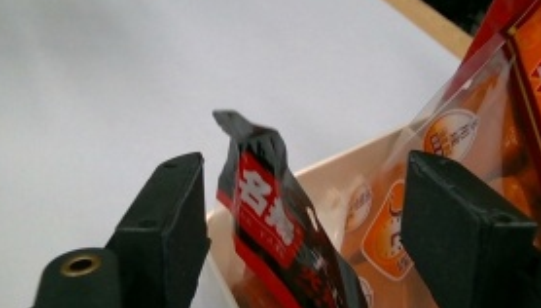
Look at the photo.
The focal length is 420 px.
How much more distant than the dark red packet seen at column 287, row 242 is point column 191, row 8? Answer: Approximately 31.5 centimetres.
From this vantage point, how far off is point column 304, row 289? Answer: Approximately 14.9 centimetres.
So how far away from us is point column 357, row 238 in this picture? Answer: Approximately 25.4 centimetres.
Please tell me the depth of point column 296, row 242 as seen from the camera. Answer: Approximately 14.8 centimetres.
